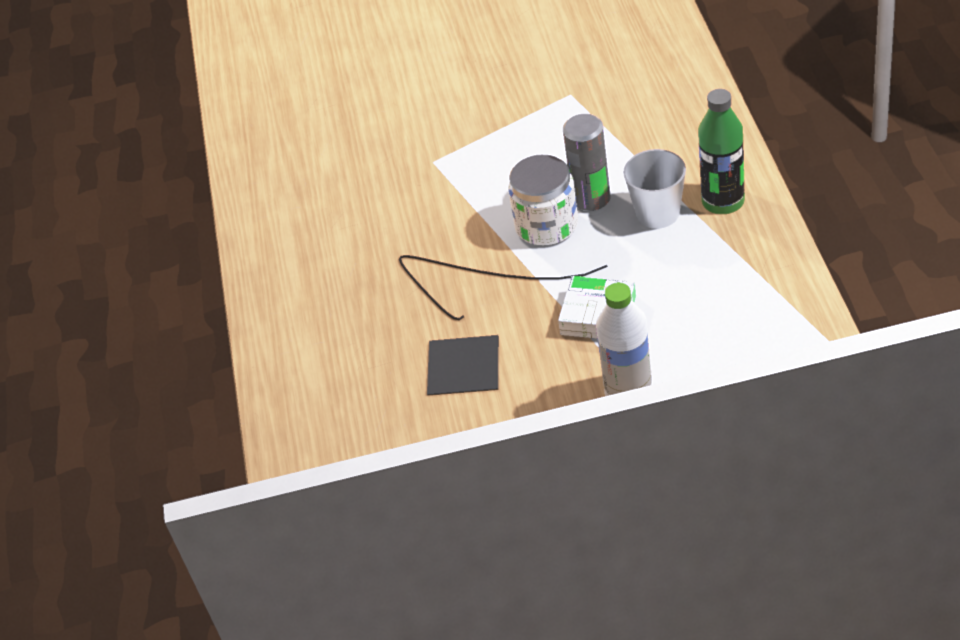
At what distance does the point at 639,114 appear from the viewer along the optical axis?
2.310 meters

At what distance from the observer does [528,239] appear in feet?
7.067

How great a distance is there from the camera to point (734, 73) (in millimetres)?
3276

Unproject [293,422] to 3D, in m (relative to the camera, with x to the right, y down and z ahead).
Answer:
(-0.231, 0.127, 2.013)

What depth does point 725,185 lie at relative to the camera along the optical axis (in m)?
2.114

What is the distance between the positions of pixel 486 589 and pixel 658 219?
0.699 meters

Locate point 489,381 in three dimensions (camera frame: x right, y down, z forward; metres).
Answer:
(0.012, 0.076, 2.010)

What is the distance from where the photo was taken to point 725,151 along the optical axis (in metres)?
2.071

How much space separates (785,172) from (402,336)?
1.226 meters

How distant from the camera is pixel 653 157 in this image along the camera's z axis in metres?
2.145

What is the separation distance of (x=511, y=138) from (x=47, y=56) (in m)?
1.701

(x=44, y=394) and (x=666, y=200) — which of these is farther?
(x=44, y=394)

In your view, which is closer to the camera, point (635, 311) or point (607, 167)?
point (635, 311)

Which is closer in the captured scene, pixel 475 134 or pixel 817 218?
pixel 475 134

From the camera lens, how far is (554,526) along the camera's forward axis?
1.554m

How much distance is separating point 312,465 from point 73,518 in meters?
0.930

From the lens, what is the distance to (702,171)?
211.8cm
